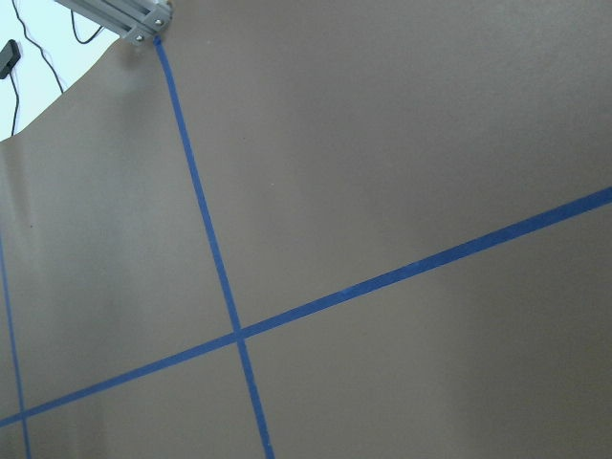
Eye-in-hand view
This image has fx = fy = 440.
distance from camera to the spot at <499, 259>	32.8 cm
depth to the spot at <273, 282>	42.5 cm
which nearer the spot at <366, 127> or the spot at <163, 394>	the spot at <366, 127>
